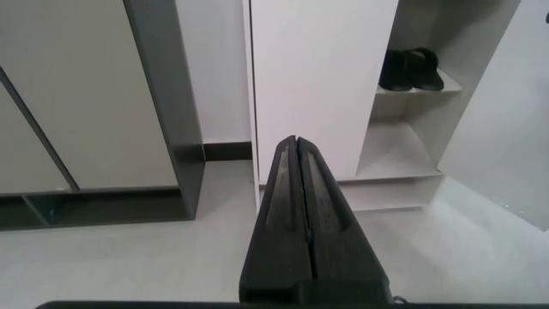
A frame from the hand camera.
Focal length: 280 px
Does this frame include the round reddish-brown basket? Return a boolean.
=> False
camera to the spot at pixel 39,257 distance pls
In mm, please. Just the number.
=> 688
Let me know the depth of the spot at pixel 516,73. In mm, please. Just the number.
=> 523
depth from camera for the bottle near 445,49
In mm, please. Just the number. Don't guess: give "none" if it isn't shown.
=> none
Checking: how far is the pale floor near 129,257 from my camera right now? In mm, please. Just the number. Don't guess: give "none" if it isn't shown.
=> 690
